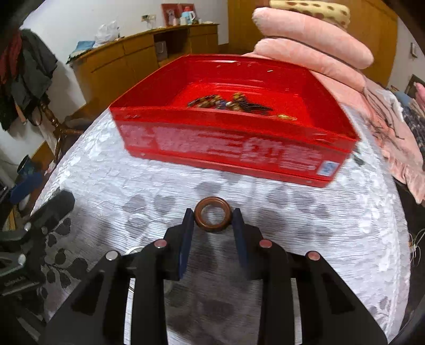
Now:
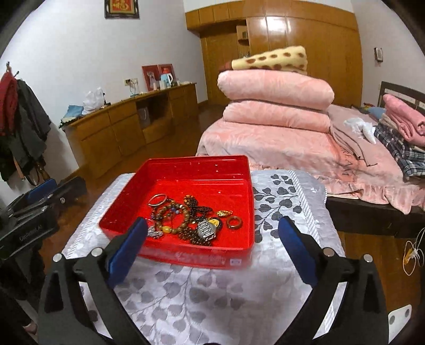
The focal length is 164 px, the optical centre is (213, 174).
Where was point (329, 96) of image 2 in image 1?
[369, 58]
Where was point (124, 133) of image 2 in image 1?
[138, 64]
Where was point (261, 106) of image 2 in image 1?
[297, 46]
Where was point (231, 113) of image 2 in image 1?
[265, 47]
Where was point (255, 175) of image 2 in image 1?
hidden
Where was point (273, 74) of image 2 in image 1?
[314, 20]
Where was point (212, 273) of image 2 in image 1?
[287, 188]
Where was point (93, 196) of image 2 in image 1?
hidden
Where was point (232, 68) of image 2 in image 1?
[270, 6]
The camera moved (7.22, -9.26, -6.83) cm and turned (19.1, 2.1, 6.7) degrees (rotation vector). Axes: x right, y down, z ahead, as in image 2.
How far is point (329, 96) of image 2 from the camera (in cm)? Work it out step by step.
Same point in image 1: (369, 58)
Lens distortion: too large to triangulate
Estimated depth ≈ 59.7 cm
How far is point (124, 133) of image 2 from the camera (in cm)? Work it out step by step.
Same point in image 1: (138, 64)
Lens distortion: too large to triangulate
Estimated depth ≈ 152.7 cm
